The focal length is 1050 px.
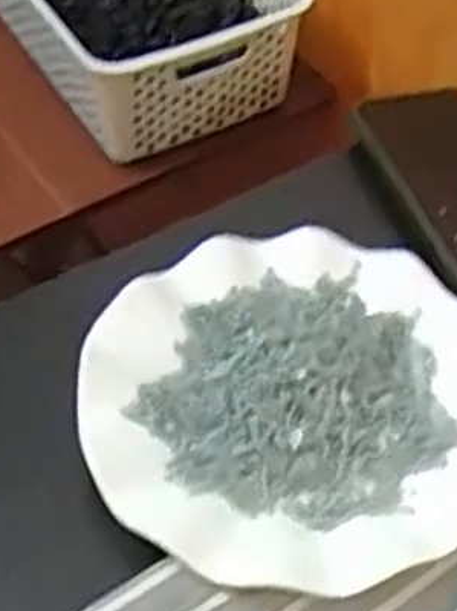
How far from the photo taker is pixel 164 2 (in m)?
0.930

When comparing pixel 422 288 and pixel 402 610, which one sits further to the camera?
pixel 422 288

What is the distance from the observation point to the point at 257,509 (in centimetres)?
43.3

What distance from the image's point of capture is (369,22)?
2.993 feet

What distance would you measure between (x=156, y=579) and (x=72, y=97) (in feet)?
1.922

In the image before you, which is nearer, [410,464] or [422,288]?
[410,464]

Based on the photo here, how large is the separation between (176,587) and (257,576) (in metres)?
0.033

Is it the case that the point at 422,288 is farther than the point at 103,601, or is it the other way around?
the point at 422,288

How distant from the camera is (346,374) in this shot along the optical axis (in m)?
0.467

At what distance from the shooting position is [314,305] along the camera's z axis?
19.55 inches

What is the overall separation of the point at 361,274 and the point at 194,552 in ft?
0.537

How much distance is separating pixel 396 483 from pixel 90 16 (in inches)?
24.35

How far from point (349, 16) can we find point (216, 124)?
149 mm

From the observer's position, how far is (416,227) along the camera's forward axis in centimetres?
65.4

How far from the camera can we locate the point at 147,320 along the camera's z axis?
1.600ft

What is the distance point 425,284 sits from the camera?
1.639 ft

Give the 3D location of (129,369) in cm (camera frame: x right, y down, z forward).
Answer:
(-4.4, 2.9, 47.1)

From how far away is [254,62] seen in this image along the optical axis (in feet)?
2.896

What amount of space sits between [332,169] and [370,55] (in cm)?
33.9

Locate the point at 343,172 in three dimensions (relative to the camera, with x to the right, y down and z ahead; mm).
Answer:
(68, -78, 616)

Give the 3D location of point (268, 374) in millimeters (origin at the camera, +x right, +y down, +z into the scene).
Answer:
(18, 30, 467)
